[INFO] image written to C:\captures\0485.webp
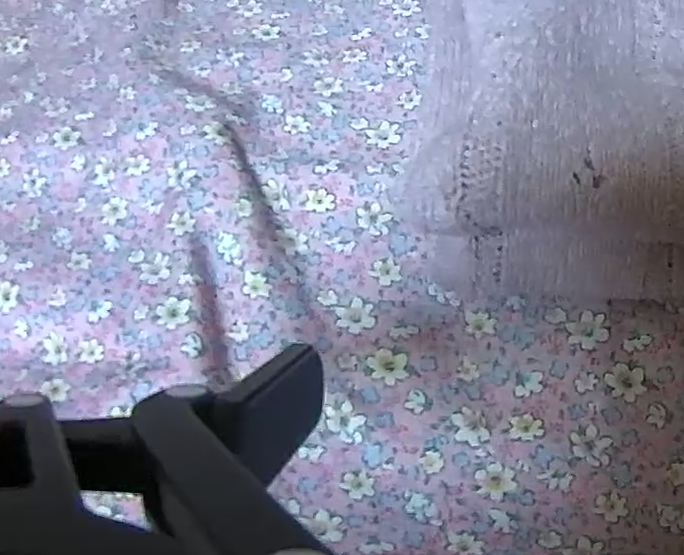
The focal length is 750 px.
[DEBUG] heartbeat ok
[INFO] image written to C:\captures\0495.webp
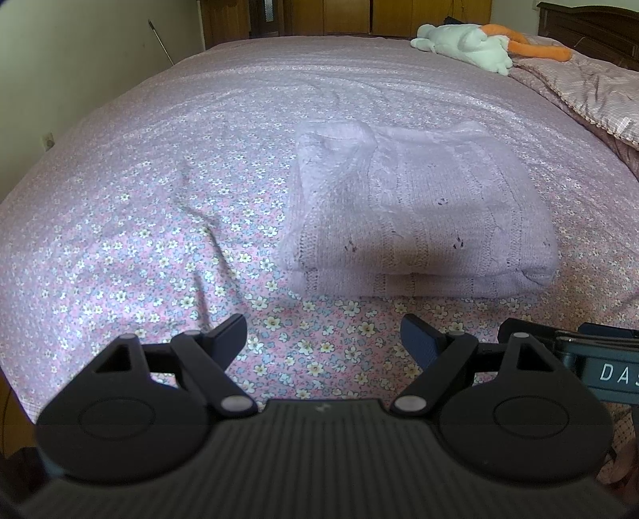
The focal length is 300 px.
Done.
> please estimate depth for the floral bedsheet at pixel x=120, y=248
Roughly 9.3 inches.
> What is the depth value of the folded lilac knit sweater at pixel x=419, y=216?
Roughly 7.6 inches.
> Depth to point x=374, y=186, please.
That's 8.4 inches.
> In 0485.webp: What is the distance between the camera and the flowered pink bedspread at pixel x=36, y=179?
Looks like 10.4 inches.
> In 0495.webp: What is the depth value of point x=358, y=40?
The depth is 44.7 inches.
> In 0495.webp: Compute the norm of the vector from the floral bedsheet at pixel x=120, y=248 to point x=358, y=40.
Just about 54.0 inches.
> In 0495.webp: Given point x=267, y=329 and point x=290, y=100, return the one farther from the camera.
Point x=290, y=100 is more distant.
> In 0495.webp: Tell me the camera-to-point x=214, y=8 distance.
80.1 inches.
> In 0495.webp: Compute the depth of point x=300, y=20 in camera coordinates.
Roughly 84.2 inches.
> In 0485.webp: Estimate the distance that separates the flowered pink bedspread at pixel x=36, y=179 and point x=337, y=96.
I get 4.7 inches.
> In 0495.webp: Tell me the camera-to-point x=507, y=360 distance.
2.7 inches, roughly.
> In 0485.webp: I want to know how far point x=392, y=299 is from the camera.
Approximately 8.5 inches.
